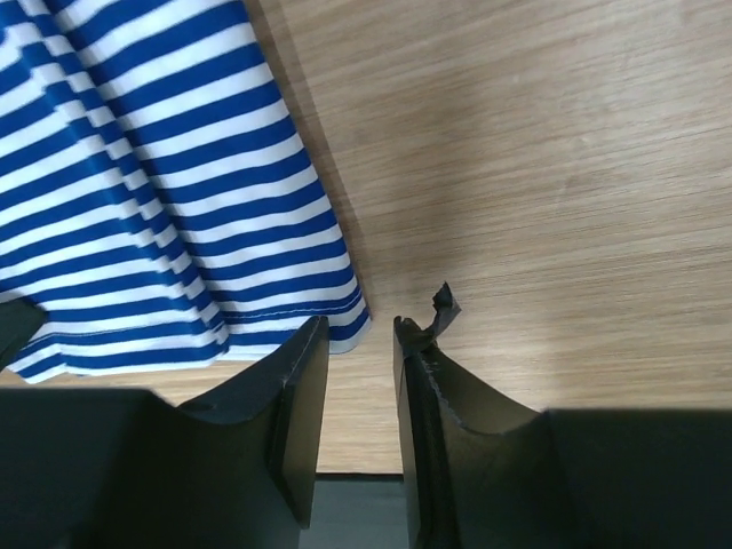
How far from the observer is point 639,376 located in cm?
15.2

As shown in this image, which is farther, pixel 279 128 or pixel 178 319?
pixel 178 319

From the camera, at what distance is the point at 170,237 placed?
0.15 m

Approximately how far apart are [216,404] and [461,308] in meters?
0.10

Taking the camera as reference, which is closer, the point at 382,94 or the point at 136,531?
the point at 136,531

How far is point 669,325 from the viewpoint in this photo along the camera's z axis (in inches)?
5.47

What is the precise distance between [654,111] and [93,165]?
153 mm

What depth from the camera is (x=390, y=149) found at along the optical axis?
12.9 centimetres

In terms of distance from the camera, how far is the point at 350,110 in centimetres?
12.6

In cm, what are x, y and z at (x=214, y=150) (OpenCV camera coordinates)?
(-4.3, -3.5, 12.6)

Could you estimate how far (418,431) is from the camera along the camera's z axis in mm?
89

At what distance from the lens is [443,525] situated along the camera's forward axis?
73 millimetres

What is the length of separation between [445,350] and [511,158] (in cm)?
7.4

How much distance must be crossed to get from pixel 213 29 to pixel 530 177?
0.09 meters

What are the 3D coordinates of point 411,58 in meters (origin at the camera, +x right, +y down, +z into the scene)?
(0.011, -0.056, 0.115)

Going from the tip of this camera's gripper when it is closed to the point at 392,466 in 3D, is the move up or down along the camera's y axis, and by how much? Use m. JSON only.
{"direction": "down", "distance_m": 0.072}

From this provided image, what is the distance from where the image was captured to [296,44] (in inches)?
4.70

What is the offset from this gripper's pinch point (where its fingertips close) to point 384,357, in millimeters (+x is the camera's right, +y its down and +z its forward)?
(9, 14, 24)

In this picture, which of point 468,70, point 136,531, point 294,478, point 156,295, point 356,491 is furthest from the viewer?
point 356,491

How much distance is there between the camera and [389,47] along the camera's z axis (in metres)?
0.12

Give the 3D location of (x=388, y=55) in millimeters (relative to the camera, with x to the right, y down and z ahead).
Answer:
(5, -57, 116)

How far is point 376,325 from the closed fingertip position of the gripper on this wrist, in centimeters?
1.7

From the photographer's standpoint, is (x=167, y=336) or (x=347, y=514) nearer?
(x=167, y=336)

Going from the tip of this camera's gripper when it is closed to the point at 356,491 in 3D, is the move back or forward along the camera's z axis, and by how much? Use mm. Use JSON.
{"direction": "forward", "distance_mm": 73}

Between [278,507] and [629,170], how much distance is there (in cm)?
11.6

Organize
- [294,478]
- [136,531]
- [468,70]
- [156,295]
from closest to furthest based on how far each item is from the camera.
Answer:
[136,531] → [294,478] → [468,70] → [156,295]

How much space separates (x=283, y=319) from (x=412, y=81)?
0.09 metres
